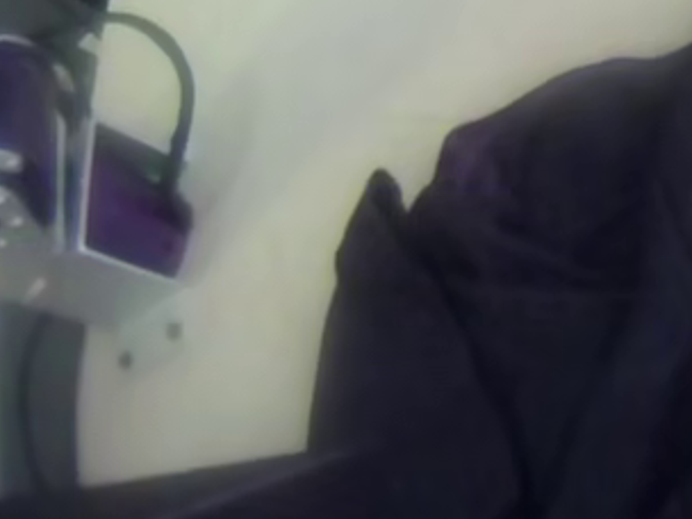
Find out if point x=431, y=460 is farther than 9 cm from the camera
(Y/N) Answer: Y.
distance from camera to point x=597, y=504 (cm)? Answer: 16.4 cm.
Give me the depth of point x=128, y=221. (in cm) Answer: 32.8 cm.
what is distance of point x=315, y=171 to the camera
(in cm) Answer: 29.9 cm.
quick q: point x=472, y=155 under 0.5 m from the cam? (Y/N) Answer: Y.
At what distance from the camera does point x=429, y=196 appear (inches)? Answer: 9.1 in.
